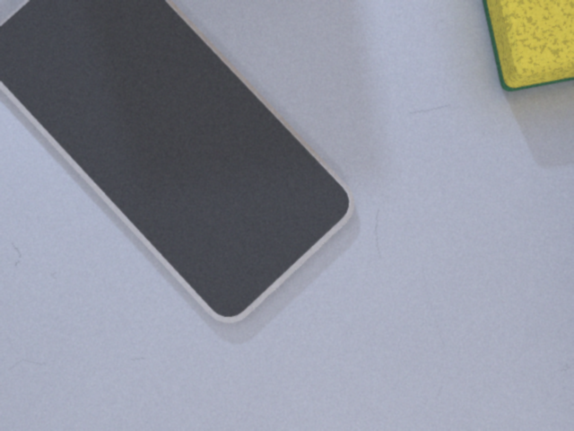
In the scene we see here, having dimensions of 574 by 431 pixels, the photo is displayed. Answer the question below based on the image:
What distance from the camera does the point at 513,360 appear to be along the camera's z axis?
39.3cm

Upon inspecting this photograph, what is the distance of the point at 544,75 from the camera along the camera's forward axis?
384 mm

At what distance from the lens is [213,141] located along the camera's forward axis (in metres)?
0.39

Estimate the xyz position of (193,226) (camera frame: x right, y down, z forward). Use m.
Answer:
(-0.034, 0.004, 0.389)

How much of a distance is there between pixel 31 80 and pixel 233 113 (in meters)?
0.08

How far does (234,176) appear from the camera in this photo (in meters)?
0.39

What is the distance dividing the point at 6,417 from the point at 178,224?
0.10 meters

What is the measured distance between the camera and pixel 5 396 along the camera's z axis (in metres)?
0.39

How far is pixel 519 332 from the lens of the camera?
0.39 m

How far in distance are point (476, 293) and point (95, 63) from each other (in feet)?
0.55

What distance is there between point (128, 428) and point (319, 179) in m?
0.12

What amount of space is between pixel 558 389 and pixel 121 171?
0.18 meters

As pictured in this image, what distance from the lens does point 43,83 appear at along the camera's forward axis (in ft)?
1.30

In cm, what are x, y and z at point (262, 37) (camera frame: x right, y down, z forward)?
(-0.9, -6.8, 40.6)

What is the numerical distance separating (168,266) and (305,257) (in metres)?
0.05

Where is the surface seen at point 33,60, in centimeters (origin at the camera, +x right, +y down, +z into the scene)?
(-9.5, -5.8, 39.6)

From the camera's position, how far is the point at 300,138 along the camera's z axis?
394 millimetres

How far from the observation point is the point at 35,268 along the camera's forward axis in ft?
1.30
